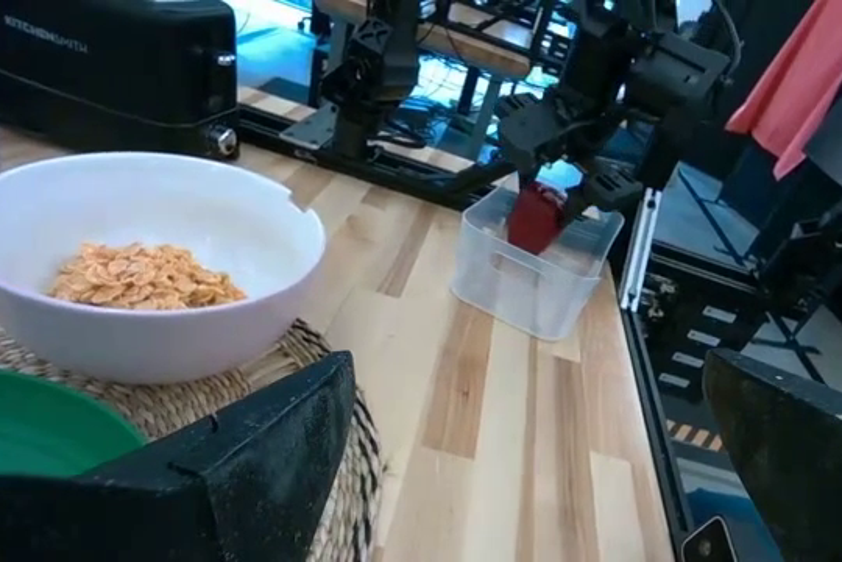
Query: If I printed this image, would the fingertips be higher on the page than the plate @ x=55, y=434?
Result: Yes
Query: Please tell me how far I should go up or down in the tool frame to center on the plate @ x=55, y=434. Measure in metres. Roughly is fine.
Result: Down 0.10 m
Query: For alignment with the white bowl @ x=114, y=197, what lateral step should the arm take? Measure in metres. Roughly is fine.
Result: Left 0.27 m
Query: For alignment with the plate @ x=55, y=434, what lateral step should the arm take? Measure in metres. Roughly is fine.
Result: Left 0.23 m
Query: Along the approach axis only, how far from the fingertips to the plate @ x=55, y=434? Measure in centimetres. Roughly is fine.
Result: 11 cm
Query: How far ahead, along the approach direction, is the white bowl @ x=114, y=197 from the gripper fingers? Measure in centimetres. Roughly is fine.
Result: 25 cm
